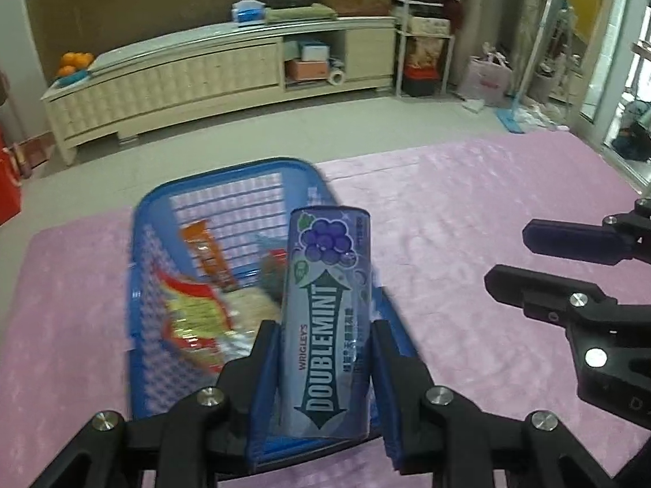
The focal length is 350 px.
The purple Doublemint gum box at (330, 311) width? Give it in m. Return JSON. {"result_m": 0.027}
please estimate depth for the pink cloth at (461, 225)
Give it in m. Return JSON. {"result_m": 0.434}
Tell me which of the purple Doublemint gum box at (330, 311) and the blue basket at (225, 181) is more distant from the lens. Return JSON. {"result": "blue basket"}
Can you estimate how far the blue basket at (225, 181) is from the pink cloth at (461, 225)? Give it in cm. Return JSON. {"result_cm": 29.8}
